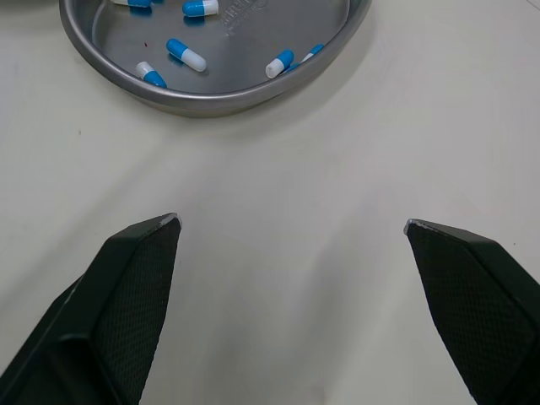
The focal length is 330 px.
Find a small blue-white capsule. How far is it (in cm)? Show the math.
Position in the image: (282, 62)
Opposite edges: (267, 76), (292, 53)
Apparent size = sqrt((292 - 267)**2 + (76 - 53)**2) = 34 px
True size ~ 1.9 cm
Distance = focal length * true size / apparent size = 330 * 1.9 / 34 = 18.4 cm
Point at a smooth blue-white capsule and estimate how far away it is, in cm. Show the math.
Position in the image: (177, 48)
Opposite edges: (167, 42), (205, 67)
Apparent size = sqrt((205 - 167)**2 + (67 - 42)**2) = 45 px
True size ~ 2.3 cm
Distance = focal length * true size / apparent size = 330 * 2.3 / 45 = 16.9 cm
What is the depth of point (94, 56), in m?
0.140
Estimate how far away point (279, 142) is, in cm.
16.9
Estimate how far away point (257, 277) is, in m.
0.146
